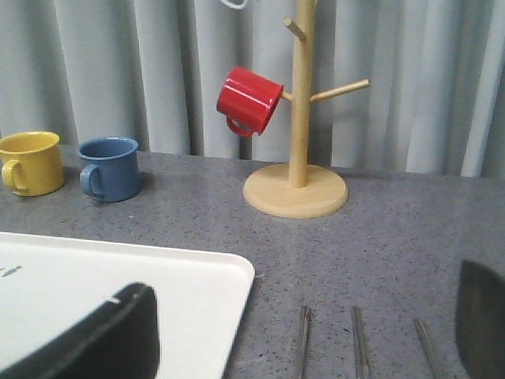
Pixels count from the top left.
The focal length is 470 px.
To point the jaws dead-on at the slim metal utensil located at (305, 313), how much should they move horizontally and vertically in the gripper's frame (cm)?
Left 0.1 cm, down 20.6 cm
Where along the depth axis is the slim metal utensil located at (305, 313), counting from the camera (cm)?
45.5 cm
